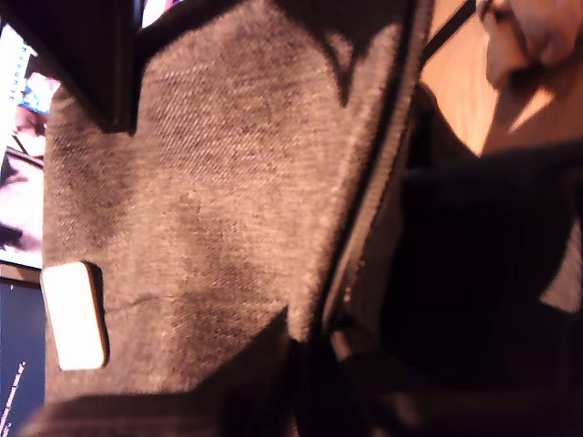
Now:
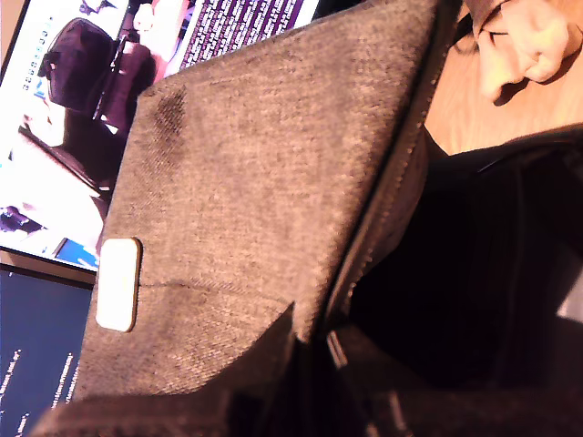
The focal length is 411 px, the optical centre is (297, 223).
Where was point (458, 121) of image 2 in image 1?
[464, 112]
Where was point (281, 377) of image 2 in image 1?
on the gripper
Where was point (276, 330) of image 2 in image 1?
on the gripper
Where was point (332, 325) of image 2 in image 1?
on the gripper
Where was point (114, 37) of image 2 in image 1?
hidden
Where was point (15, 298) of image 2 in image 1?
[16, 311]
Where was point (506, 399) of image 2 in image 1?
on the gripper
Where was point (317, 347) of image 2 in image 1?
on the gripper
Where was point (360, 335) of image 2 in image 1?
on the gripper
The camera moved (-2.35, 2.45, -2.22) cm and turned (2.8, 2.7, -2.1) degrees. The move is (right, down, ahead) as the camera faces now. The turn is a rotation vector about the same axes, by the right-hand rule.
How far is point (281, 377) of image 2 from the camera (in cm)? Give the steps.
In image 1: it moves with the camera, so can't triangulate
Depth by eye ~ 9.0 cm
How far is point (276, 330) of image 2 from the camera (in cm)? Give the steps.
In image 1: it moves with the camera, so can't triangulate
Depth by eye ~ 10.8 cm
